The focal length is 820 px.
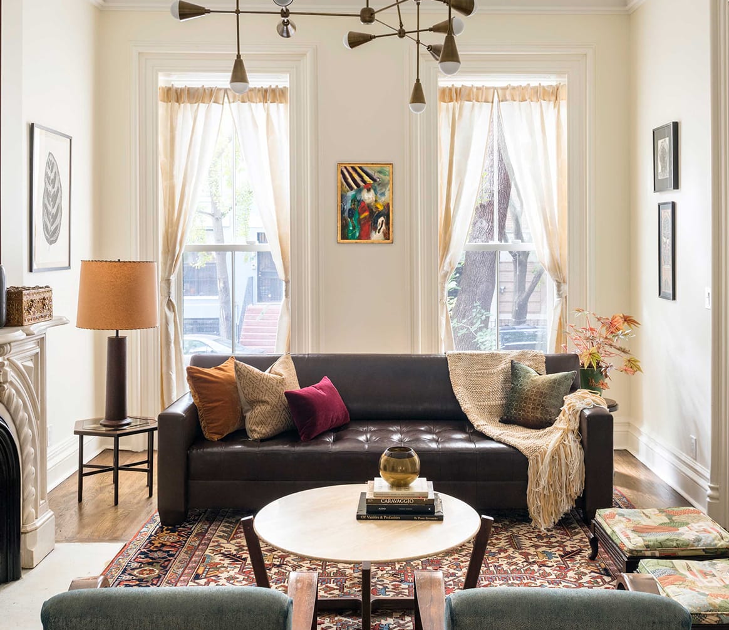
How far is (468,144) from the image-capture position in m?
5.72

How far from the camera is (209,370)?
446cm

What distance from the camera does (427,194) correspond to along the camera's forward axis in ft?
18.1

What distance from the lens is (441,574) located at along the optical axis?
2.41 metres

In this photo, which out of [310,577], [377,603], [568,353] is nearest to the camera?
[310,577]

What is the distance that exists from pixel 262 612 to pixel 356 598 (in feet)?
5.71

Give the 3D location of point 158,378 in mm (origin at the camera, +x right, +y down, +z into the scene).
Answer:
(-1409, 432, 5665)

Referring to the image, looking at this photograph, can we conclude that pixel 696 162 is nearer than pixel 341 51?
Yes

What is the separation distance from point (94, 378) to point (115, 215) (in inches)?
43.3

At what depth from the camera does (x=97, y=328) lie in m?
4.38

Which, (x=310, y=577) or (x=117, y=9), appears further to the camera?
(x=117, y=9)

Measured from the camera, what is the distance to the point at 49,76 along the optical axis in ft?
15.2

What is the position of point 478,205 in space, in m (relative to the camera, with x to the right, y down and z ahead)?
(0.81, -0.78, 5.78)

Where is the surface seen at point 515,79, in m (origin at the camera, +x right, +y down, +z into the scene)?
(1.06, -1.66, 5.67)

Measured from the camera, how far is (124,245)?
5.55 metres

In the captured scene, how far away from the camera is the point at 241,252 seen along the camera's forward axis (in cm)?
579

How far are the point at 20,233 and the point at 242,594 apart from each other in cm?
276

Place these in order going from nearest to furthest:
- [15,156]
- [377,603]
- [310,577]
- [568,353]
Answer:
[310,577], [377,603], [15,156], [568,353]

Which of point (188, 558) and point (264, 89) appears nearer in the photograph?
point (188, 558)

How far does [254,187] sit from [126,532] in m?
2.55

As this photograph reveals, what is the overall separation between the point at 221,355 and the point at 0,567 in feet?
5.86

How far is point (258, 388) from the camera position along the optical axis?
4429mm

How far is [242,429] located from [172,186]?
2.01 metres
